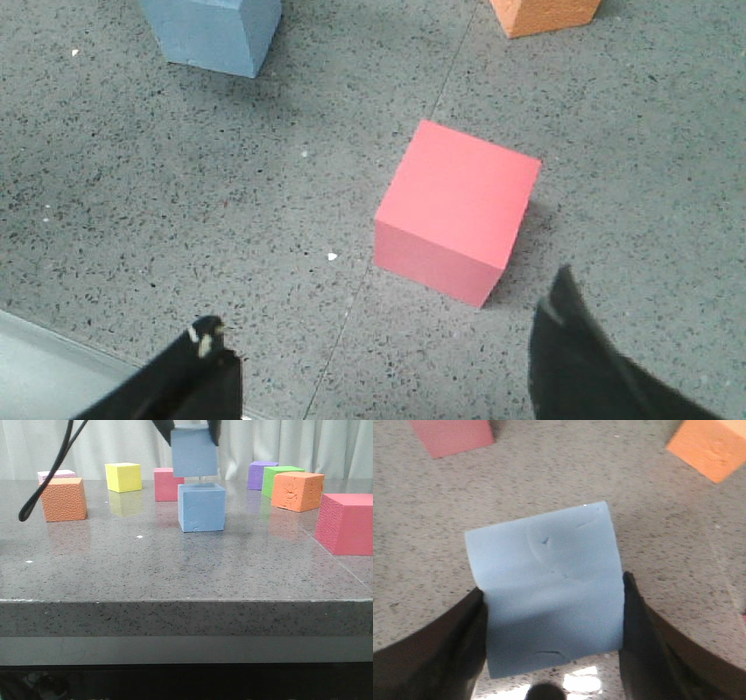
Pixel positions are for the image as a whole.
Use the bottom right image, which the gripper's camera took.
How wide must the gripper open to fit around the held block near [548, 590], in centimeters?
5.3 cm
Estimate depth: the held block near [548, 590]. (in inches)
4.2 in
